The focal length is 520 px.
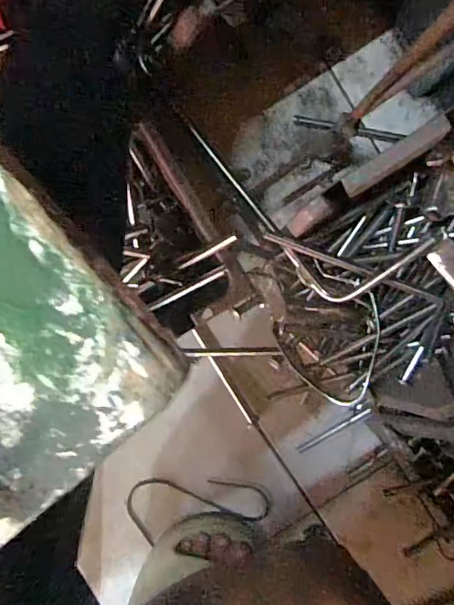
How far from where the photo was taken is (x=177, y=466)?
2.169ft

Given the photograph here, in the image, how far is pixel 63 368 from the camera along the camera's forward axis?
0.391 ft

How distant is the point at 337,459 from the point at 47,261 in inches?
23.87

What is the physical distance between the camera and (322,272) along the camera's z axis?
0.496 meters

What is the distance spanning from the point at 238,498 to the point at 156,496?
0.344 feet

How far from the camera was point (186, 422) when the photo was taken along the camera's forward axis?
0.653 meters

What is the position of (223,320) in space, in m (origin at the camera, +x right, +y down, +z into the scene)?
(-0.004, 0.022, 0.627)

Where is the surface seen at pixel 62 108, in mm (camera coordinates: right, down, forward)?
(-146, -173, 466)

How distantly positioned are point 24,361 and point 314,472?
23.59 inches

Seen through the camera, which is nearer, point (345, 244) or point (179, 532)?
point (345, 244)

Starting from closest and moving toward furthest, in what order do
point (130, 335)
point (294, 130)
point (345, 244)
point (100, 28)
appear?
point (130, 335), point (100, 28), point (345, 244), point (294, 130)

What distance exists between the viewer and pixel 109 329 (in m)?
0.118

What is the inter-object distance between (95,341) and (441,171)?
42.0 centimetres

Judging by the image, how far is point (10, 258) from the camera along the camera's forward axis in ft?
0.377

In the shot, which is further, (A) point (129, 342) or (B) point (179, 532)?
(B) point (179, 532)

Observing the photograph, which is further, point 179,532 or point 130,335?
point 179,532

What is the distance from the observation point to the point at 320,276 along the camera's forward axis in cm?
50.2

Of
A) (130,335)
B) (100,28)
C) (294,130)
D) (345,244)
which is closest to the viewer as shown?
(130,335)

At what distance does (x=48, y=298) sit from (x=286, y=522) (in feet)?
2.052

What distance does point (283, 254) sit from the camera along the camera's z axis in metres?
0.485

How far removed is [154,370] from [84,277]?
2.6 cm

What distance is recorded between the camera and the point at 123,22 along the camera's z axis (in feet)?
1.508

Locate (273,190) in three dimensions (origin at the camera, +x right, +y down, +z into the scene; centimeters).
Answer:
(5.6, -13.4, 61.8)
